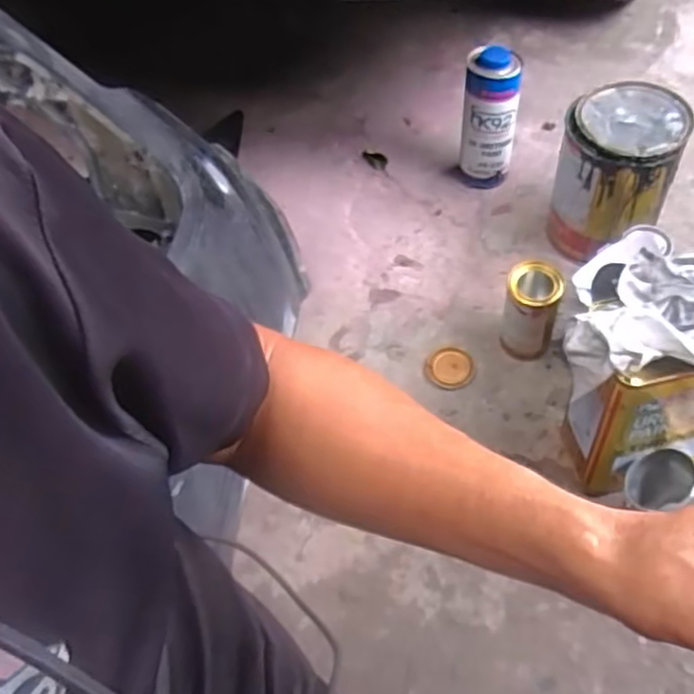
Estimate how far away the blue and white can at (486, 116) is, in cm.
108.6
